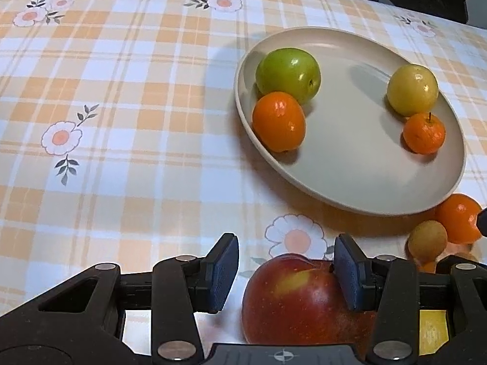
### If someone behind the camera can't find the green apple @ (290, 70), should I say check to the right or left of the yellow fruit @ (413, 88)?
Left

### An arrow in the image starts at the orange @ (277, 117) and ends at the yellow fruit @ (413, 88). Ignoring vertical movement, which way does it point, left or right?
Right

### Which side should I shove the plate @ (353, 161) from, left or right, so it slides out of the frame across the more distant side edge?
Right

